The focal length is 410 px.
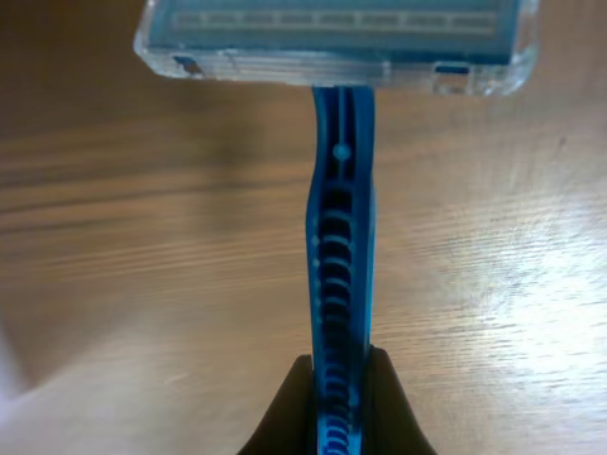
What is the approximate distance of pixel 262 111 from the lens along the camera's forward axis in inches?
5.92

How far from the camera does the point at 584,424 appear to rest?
187 millimetres

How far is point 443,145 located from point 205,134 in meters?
0.088

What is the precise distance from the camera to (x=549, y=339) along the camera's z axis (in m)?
0.172

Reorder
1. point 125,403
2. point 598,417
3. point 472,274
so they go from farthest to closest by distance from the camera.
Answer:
point 125,403 → point 598,417 → point 472,274

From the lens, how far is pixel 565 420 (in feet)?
0.616

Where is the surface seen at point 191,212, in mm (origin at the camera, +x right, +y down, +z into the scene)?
(-45, -6, 168)

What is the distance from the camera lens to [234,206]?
0.542ft

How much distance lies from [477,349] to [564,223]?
0.066m

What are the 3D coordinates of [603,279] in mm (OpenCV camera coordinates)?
(121, 21, 158)

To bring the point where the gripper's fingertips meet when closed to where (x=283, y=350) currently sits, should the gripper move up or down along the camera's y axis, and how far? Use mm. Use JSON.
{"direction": "down", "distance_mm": 22}

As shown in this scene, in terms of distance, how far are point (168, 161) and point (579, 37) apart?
0.151m

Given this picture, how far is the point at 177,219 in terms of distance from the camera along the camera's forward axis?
170mm

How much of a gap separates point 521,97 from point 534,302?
84 mm

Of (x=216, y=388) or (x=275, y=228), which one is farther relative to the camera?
(x=216, y=388)

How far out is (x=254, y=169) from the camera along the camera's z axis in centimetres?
15.9

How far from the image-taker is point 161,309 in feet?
0.618

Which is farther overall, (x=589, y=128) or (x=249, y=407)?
(x=249, y=407)

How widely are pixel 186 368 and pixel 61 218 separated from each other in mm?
88

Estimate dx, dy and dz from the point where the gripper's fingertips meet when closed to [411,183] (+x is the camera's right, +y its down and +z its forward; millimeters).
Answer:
(37, -51, 59)

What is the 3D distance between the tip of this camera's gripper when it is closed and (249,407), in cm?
12.8

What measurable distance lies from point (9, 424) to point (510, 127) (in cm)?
28.7

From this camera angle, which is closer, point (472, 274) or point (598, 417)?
point (472, 274)

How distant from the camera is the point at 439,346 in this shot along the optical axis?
0.589 feet

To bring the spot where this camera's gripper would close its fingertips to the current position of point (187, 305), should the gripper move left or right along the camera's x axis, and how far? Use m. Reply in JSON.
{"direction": "left", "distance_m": 0.056}

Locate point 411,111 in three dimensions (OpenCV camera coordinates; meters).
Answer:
(0.039, -0.041, 0.144)

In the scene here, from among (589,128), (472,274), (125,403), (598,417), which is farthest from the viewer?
(125,403)
